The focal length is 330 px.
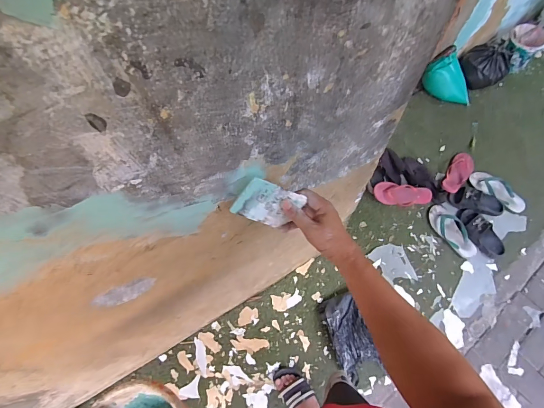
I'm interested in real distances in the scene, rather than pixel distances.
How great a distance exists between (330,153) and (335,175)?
0.107 m

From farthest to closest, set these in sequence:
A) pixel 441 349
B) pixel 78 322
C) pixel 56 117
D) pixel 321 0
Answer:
pixel 78 322
pixel 441 349
pixel 321 0
pixel 56 117

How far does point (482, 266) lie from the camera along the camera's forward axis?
1.370m

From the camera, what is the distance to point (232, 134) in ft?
1.314

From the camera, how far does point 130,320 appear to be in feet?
2.566

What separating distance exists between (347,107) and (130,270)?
44.8 centimetres

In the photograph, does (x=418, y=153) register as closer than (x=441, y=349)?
No

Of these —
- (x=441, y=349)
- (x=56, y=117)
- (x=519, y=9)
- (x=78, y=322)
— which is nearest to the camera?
(x=56, y=117)

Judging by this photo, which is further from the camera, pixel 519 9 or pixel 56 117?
pixel 519 9

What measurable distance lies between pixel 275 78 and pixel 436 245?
1.296 metres

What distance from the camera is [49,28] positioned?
0.211 meters

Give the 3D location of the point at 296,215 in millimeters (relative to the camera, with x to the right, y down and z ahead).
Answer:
(38, 18, 514)

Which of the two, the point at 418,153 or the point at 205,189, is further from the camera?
the point at 418,153

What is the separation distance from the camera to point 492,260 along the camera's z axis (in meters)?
1.372

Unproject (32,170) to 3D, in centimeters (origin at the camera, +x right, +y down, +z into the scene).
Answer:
(-21.3, -3.0, 28.9)

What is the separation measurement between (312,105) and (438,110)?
61.87 inches

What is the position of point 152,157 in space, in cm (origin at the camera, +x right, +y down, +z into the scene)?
(-13.1, -5.1, 35.8)

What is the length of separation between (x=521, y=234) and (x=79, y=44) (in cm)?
173.4

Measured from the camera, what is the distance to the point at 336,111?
0.493 m

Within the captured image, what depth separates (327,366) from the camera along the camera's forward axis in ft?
4.136

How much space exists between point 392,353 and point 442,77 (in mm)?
1681

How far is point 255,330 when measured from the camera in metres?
1.323

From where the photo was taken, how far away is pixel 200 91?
0.319 meters
